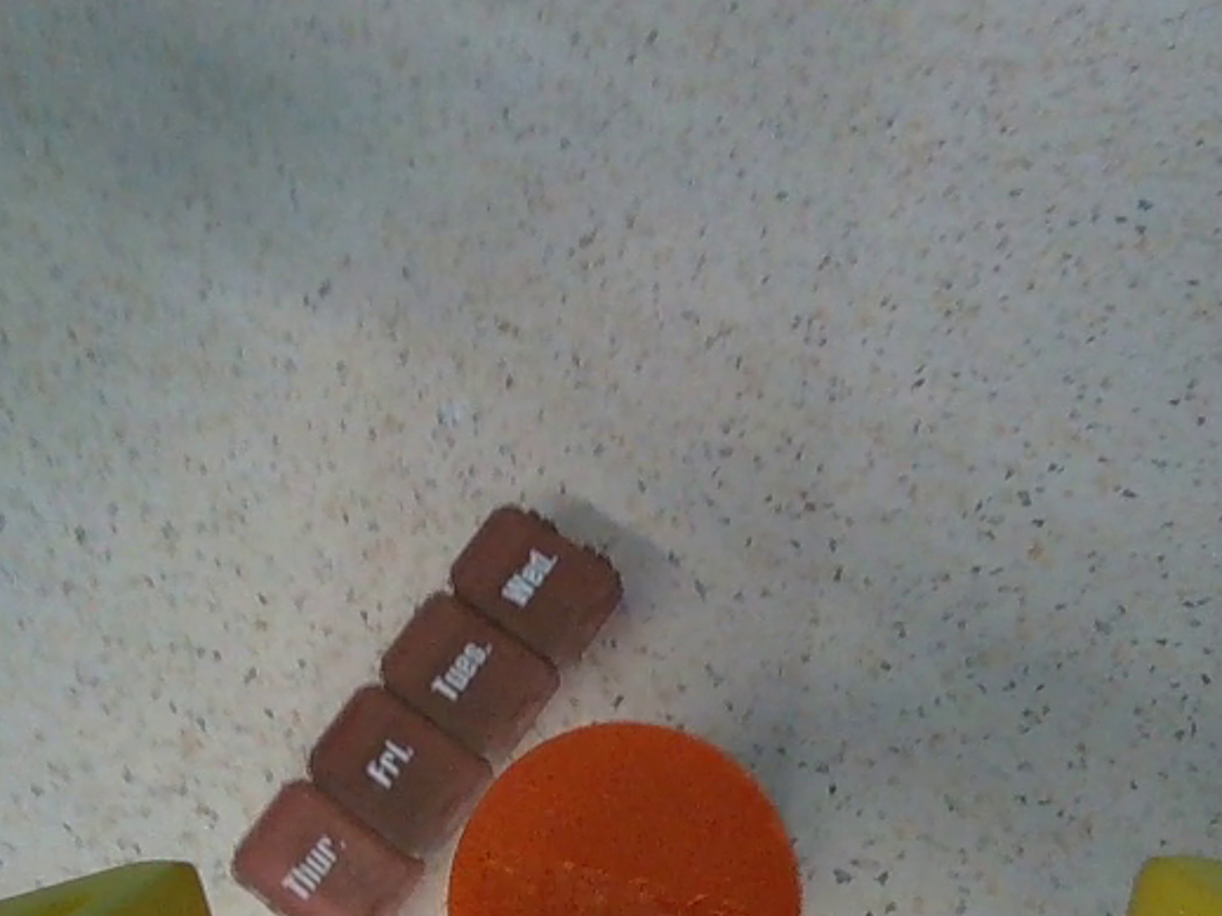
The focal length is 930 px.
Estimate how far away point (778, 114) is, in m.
0.301
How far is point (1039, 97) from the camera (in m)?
0.294
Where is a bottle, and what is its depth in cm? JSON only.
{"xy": [625, 905], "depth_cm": 12.2}
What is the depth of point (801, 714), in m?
0.242
